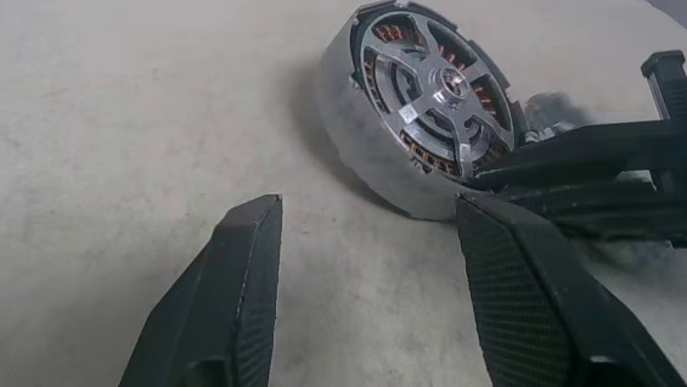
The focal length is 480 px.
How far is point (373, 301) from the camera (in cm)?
14.0
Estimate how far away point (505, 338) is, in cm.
7.6
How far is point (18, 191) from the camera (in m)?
0.121
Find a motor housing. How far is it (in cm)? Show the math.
Location: (355, 130)
Endpoints: (337, 36), (479, 169)
Size in pixels = √((479 - 337)² + (169 - 36)²) = 195 px
Real size ≈ 7.0 cm
Depth = focal length · real size / size in pixels = 480 · 7.0 / 195 = 17.2 cm
